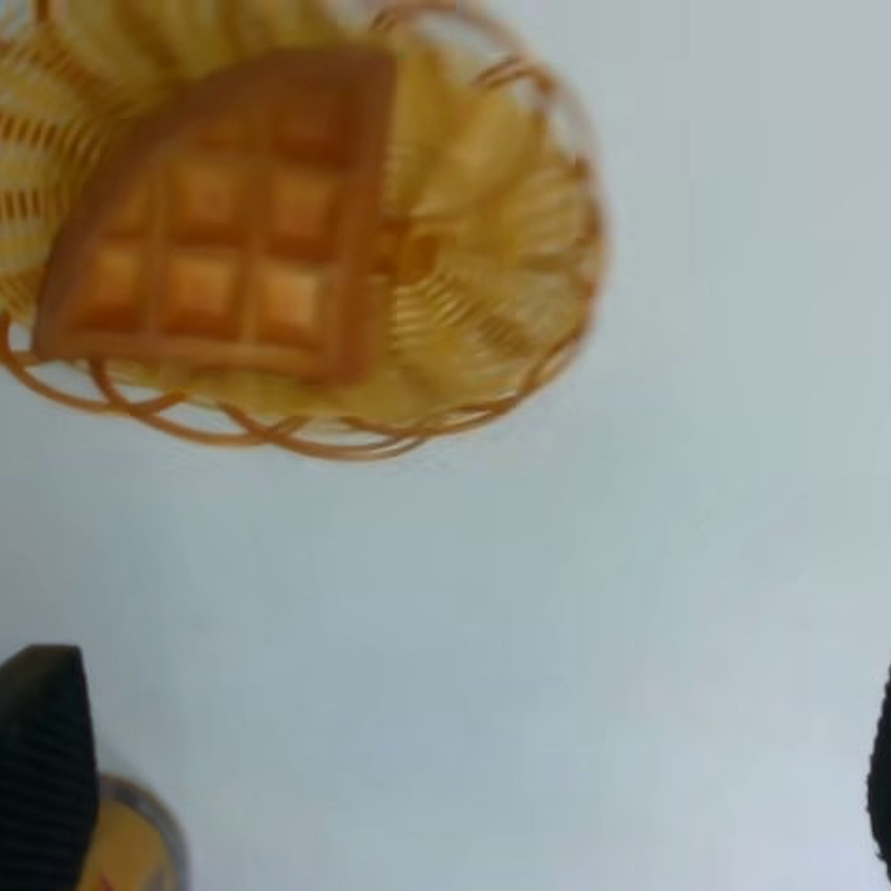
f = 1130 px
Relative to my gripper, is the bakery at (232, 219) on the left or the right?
left
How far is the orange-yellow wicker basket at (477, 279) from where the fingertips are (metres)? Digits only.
0.210
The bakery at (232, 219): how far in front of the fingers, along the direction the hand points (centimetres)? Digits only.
17.4
